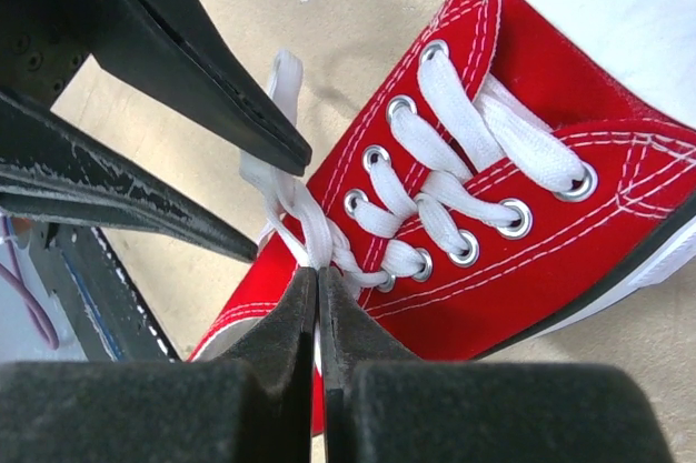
Q: How far is the fingertip position from the shoe, in mm? Leave out the unit.
A: 77
